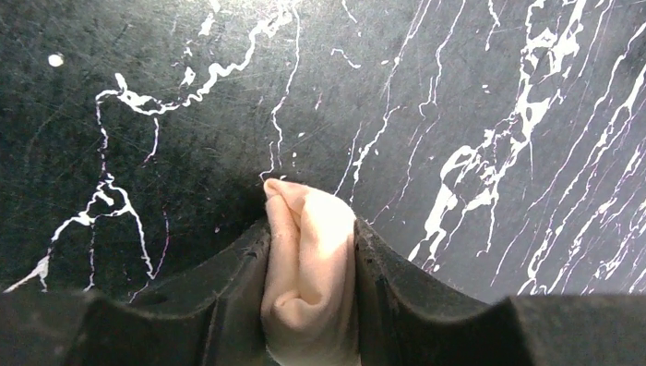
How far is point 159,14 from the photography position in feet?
0.330

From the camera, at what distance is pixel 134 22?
9.9 cm

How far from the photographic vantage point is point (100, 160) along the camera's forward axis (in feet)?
0.359

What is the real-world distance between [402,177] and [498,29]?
0.073 m

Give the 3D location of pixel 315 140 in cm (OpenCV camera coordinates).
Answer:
(-0.3, -1.5, 14.3)

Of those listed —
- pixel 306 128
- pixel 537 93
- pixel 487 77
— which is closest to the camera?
pixel 306 128

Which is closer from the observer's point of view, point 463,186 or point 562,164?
point 463,186

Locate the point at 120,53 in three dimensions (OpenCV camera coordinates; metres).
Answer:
(-0.052, -0.033, 0.100)

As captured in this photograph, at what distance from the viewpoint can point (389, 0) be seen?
0.436 ft

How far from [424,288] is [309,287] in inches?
1.70

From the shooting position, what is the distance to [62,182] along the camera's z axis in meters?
0.107

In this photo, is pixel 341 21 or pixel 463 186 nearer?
pixel 341 21

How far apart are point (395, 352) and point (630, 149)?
0.310 metres

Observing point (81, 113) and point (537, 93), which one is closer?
point (81, 113)

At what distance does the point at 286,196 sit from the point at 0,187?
0.080 meters

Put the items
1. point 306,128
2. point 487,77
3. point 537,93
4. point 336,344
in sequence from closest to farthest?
point 336,344 → point 306,128 → point 487,77 → point 537,93

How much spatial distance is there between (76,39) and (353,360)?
0.118 meters

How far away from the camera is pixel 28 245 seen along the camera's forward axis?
0.110 m

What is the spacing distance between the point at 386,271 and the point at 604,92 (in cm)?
21.7

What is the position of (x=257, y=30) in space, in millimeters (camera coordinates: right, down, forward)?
(-19, -44, 115)

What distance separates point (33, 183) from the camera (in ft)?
0.340

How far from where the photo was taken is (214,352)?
2.45 inches

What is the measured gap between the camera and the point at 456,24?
0.499 feet
